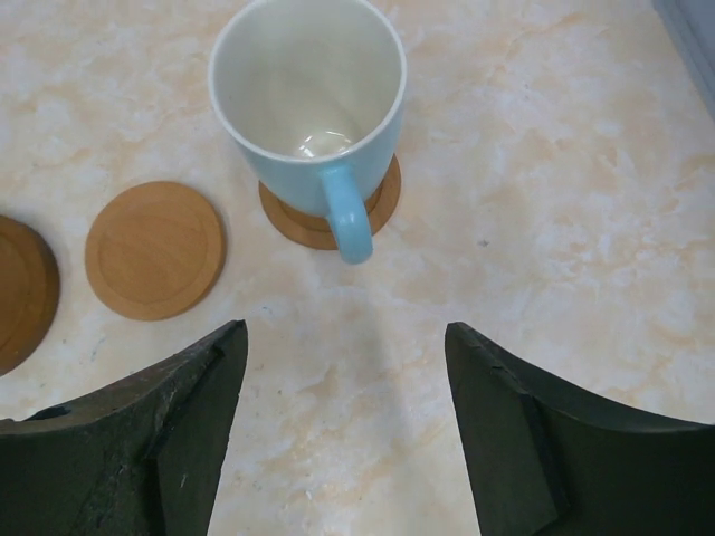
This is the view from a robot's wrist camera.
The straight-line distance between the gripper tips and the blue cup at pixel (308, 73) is 14.7 centimeters.
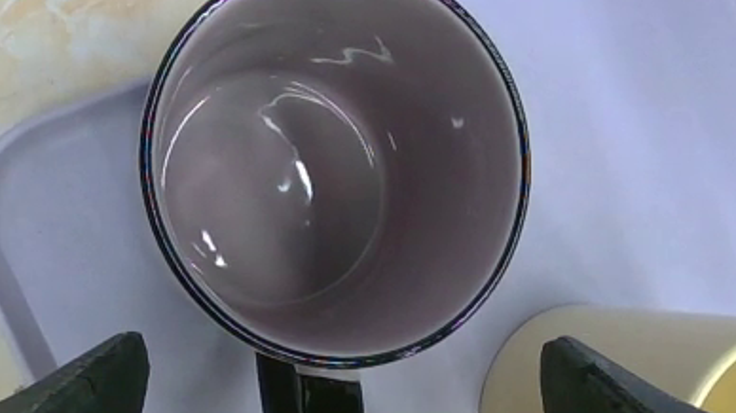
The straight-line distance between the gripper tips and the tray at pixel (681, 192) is 20.1 centimeters.
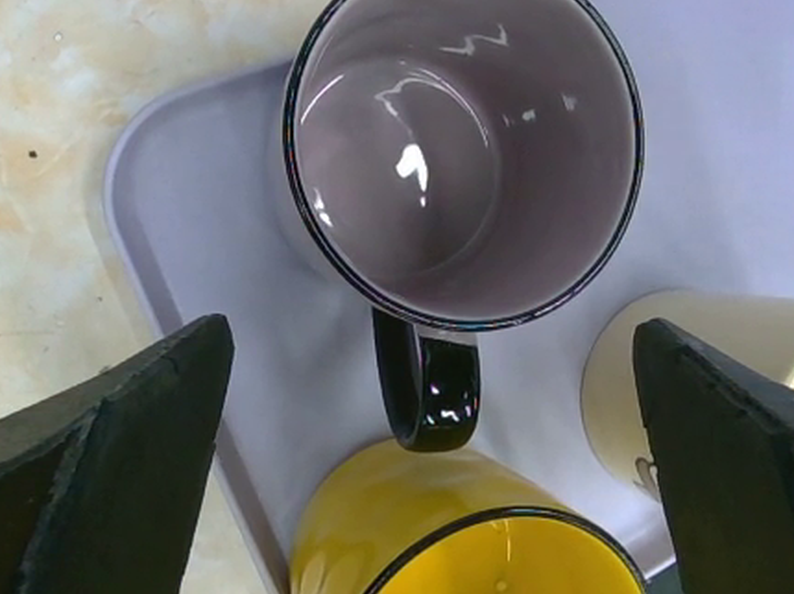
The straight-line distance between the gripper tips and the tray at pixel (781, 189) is 21.2 centimeters.
